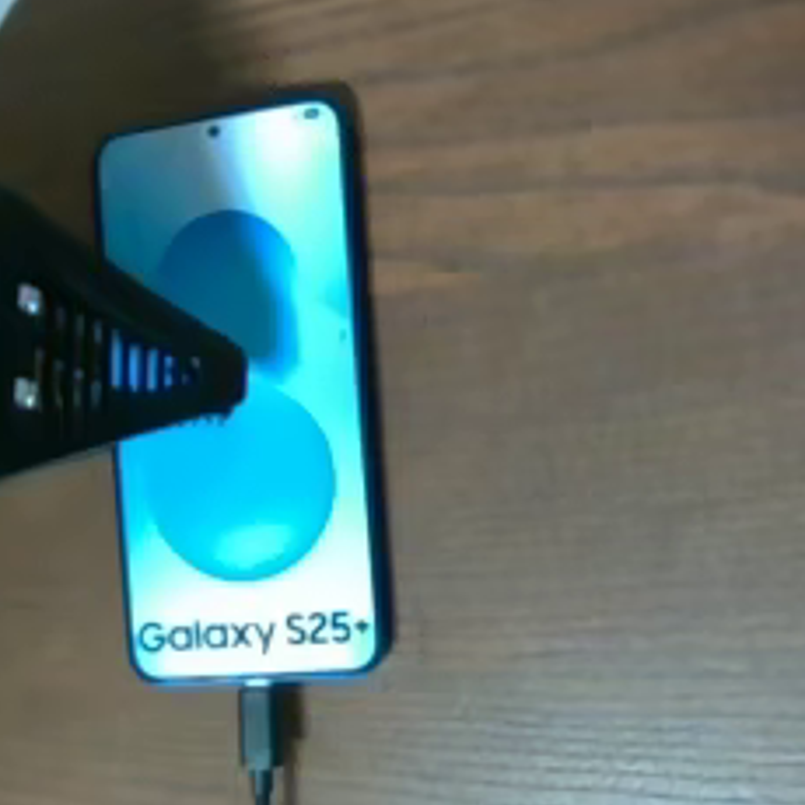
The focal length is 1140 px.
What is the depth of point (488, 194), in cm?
29.6
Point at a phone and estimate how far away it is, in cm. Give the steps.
Position in the image: (232, 218)
Edges: (224, 112), (262, 677)
Apparent span = sqrt((262 - 224)^2 + (677 - 112)^2) = 566 px
Actual span ≈ 16.1 cm
Depth = focal length * actual span / apparent span = 1140 * 16.1 / 566 = 32.4 cm
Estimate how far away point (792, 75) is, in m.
0.261
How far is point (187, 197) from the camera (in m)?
0.325
